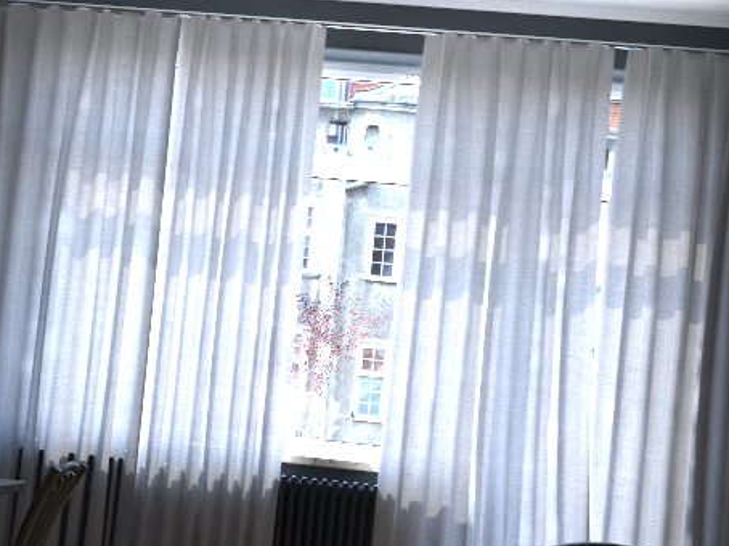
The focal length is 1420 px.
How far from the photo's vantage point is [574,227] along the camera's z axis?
6.29 metres

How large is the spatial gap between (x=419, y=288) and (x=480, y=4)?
1.37 metres

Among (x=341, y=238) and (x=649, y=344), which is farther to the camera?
(x=341, y=238)

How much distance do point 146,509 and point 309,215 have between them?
1.59 metres

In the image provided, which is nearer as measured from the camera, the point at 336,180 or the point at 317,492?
the point at 317,492

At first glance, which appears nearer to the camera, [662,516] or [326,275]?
[662,516]

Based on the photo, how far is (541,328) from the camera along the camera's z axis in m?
6.25

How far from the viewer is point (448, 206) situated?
20.9 feet

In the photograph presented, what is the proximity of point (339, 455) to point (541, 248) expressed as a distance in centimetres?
135

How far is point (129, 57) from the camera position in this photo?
6.52m

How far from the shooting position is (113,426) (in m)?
6.36

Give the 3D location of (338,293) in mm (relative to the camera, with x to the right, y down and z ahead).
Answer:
(-127, 96, 6744)

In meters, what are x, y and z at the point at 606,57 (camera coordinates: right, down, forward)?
(1.06, -0.95, 6.40)

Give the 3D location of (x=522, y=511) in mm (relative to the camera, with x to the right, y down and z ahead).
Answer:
(685, 1035, 6169)

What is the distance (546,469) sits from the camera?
242 inches

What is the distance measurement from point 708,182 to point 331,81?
1.82 m

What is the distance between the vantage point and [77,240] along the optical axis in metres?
6.42

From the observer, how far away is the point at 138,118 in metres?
6.46

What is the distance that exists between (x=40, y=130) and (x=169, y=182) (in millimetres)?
643

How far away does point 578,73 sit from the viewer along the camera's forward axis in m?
6.42

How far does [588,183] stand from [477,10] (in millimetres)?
990
